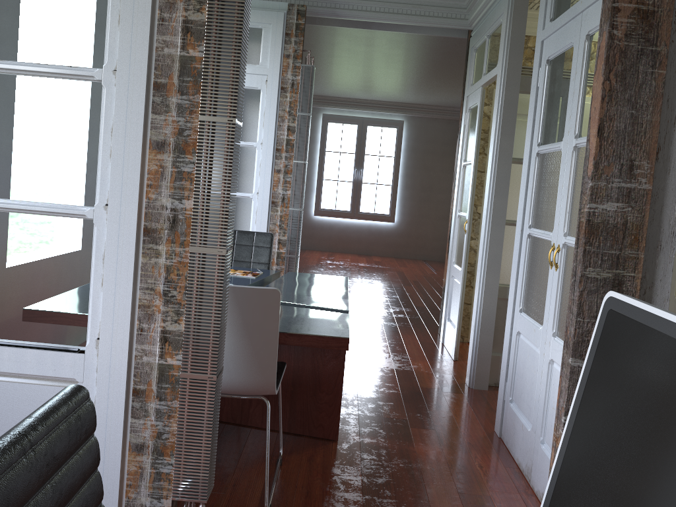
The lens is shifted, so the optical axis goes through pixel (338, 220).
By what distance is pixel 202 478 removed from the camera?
1829mm

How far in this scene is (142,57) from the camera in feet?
5.87

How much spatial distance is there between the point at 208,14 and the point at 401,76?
7.16 m

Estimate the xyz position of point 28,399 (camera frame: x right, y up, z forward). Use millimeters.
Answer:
(-998, -576, 1882)

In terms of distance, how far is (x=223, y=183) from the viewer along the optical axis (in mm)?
1780

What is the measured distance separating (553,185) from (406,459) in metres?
1.53

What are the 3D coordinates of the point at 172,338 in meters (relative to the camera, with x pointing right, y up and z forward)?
(-0.52, -0.37, 1.83)

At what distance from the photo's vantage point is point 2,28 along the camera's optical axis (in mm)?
1817

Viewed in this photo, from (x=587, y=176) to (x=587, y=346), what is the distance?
1.64 feet

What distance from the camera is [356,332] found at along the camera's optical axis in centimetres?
533

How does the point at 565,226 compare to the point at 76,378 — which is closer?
the point at 76,378

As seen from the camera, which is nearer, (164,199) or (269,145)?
(164,199)

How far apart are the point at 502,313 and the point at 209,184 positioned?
115 inches

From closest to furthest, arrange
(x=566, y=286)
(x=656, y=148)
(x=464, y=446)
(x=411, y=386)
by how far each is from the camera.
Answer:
(x=656, y=148)
(x=566, y=286)
(x=464, y=446)
(x=411, y=386)

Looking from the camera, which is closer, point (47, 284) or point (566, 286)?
point (47, 284)

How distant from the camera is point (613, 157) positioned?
1.69 metres

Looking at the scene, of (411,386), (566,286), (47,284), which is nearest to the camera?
(47,284)

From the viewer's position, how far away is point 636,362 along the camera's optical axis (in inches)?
25.2

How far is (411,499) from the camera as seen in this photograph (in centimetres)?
252

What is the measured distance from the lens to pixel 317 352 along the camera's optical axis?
302 cm

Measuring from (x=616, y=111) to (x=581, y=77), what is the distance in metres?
0.97

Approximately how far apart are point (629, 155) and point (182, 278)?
1380 millimetres

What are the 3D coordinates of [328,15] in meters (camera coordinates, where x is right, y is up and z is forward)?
(-0.08, 1.80, 5.13)
